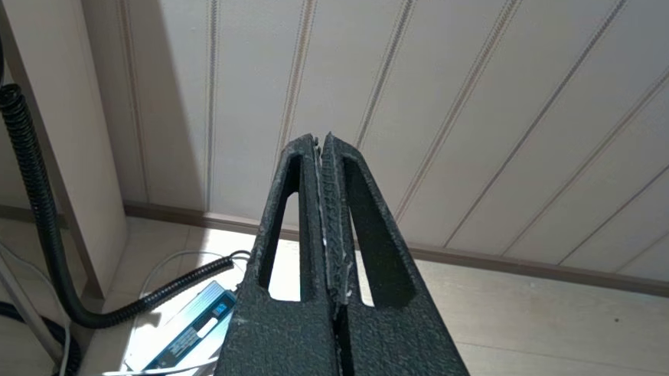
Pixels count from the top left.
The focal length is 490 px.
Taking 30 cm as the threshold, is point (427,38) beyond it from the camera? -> yes
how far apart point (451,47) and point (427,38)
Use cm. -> about 3.4 cm
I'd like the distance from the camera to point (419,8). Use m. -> about 0.604 m
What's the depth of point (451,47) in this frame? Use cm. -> about 64.3 cm
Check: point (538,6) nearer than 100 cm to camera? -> yes
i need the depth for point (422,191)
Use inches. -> about 34.8 in
